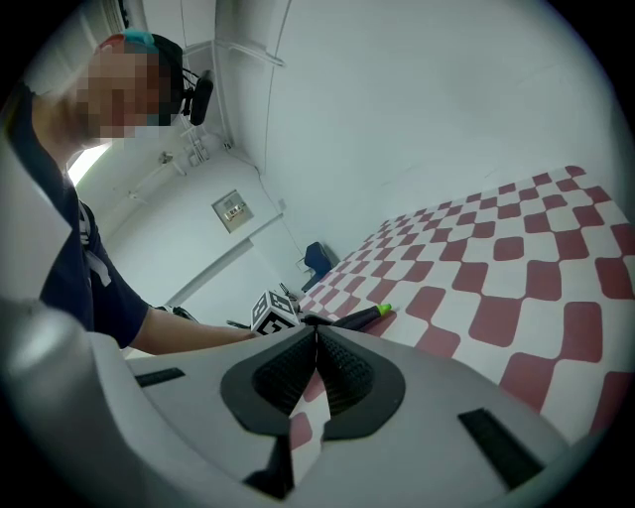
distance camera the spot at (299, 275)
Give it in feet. 8.2 feet
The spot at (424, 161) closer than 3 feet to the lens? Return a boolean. true
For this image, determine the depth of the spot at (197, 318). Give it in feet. 6.4 feet
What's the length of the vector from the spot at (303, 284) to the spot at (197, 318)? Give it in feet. 6.2 feet
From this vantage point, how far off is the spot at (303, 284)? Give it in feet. 8.3 feet
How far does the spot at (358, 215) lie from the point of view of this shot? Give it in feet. 3.8 feet
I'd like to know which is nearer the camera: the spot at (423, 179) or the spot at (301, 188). the spot at (423, 179)
